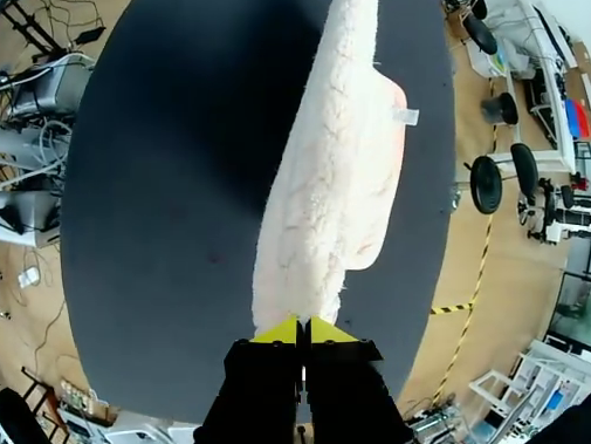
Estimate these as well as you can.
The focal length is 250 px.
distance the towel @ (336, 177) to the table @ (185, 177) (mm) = 249
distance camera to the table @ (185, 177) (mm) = 308
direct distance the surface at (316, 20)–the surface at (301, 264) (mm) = 431
